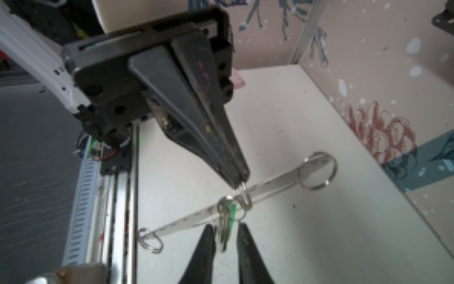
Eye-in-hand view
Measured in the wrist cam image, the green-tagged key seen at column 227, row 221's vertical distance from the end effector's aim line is 5 millimeters up.
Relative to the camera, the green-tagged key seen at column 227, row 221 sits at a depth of 94 millimeters.
